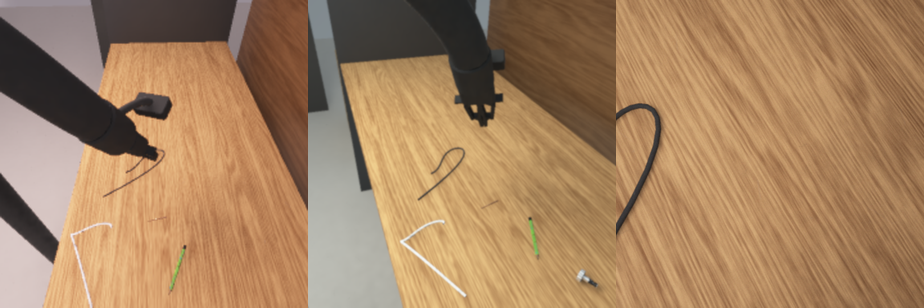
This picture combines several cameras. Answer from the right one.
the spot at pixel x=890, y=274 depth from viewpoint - 32.7 cm
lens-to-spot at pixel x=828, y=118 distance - 37.9 cm
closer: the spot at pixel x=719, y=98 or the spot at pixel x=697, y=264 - the spot at pixel x=697, y=264
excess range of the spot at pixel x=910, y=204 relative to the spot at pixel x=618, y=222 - 5.9 cm
